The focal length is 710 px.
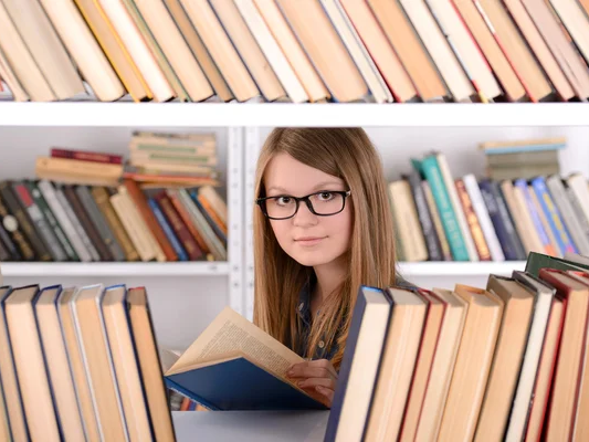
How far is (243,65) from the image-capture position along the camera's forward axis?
2.62 ft

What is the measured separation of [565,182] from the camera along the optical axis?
8.14ft

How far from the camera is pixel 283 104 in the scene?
78cm

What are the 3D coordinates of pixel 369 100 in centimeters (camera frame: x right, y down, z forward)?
(9, -14, 83)

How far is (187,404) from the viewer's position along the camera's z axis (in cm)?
224

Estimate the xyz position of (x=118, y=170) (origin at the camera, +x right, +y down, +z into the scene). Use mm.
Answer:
(-607, -174, 2461)

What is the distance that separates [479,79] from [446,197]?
1618mm

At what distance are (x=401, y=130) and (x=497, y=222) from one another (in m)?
0.58

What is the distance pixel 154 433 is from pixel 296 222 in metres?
0.57

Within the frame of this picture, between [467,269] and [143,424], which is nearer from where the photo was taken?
[143,424]

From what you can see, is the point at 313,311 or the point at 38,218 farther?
the point at 38,218

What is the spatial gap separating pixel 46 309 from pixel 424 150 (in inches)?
87.3

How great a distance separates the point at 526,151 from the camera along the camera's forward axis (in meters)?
2.53

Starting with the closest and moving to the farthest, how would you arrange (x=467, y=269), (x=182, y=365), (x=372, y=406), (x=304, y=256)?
(x=372, y=406) → (x=182, y=365) → (x=304, y=256) → (x=467, y=269)

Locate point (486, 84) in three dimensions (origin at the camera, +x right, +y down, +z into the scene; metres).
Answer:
(0.22, -0.15, 0.80)

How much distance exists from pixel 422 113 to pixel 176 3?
30cm

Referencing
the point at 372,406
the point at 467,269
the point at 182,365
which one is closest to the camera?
the point at 372,406

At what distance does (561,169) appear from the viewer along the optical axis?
2788 mm

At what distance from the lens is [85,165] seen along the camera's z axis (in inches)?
96.6

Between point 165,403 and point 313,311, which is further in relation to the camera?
point 313,311

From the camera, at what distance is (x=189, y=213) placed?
97.2 inches

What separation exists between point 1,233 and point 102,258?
0.34 m

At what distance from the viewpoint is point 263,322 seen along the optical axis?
147 centimetres
